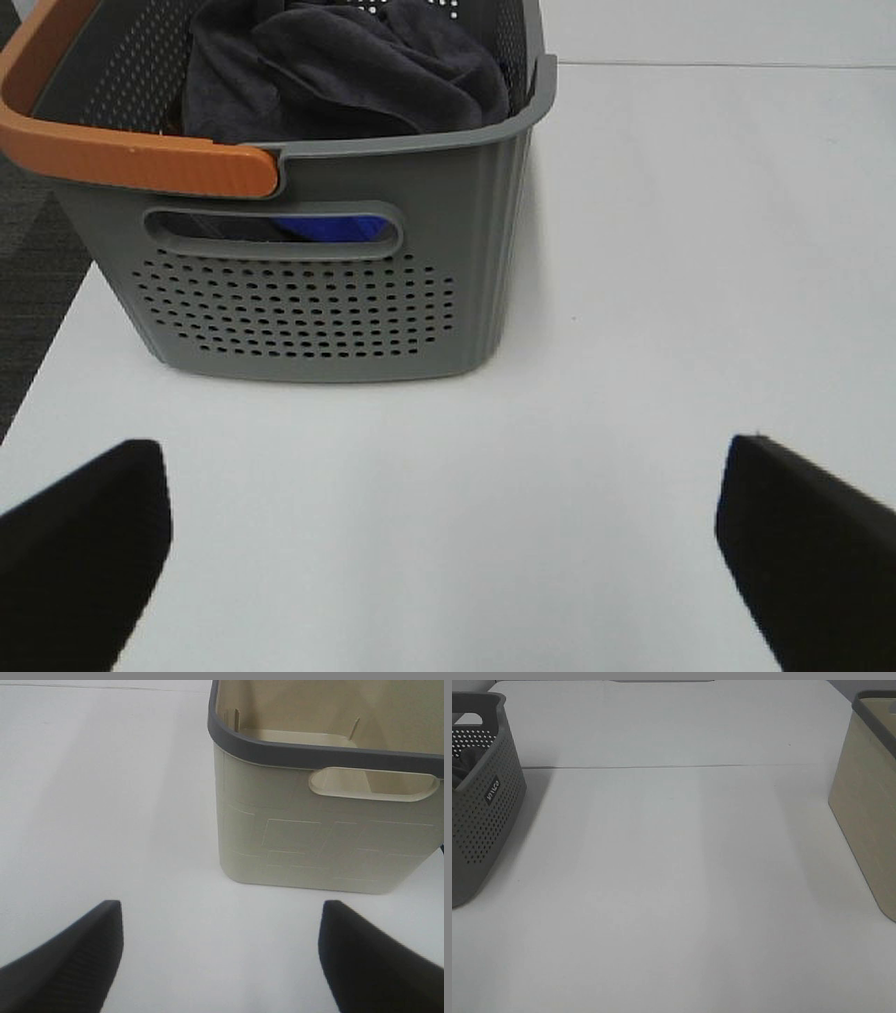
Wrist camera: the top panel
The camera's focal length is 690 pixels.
Q: Determine if the orange handle at pixel column 132, row 157 is positioned left of the end effector. Write 1 for yes and 0 for no.
A: 1
Q: How much reach is still needed along the approach axis to get level with the blue cloth at pixel column 329, row 228?
A: About 25 centimeters along the axis.
Q: In the direction the gripper is pointing, how far off is the orange handle at pixel column 132, row 157?
A: 19 centimeters ahead.
